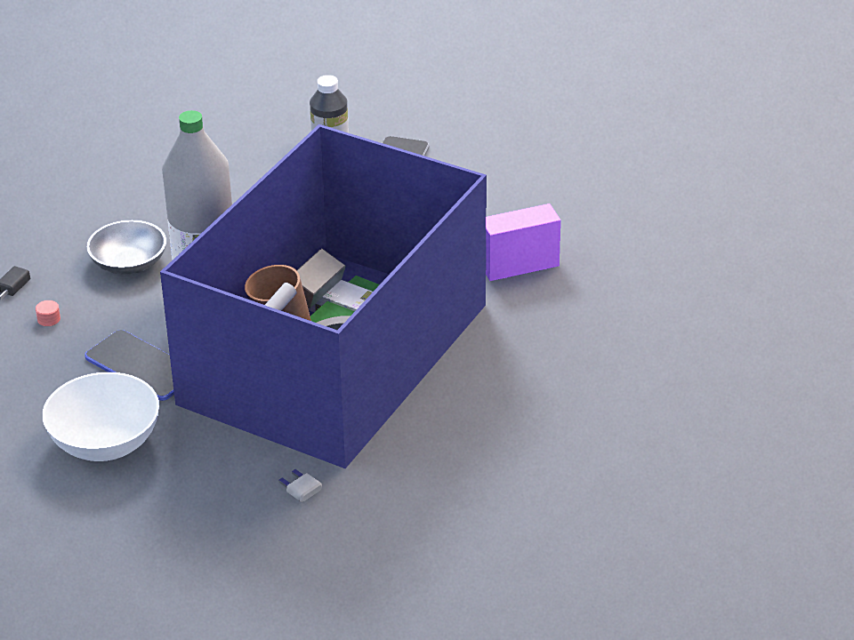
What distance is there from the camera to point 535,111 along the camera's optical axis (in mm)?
3269

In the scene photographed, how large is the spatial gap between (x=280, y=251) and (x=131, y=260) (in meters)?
0.253

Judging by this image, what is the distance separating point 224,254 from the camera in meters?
2.712

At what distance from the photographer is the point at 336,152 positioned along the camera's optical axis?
285.4 centimetres

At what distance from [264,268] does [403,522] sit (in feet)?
1.394

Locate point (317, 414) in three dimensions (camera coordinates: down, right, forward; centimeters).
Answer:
(11.8, -13.7, 259.3)

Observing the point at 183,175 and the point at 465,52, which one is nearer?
the point at 183,175

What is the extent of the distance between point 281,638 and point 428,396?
18.08 inches

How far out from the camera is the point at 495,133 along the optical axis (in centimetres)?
322.1

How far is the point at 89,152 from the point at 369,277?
548mm

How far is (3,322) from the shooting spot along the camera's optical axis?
286.8cm

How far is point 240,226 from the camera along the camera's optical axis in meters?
2.728

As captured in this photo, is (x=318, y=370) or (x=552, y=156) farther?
(x=552, y=156)

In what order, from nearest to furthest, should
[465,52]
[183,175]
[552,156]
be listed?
[183,175] → [552,156] → [465,52]

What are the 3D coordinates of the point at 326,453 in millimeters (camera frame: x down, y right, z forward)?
(169, -127, 2627)

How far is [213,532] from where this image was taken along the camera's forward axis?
2540mm

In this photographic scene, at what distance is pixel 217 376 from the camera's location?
264.9 centimetres
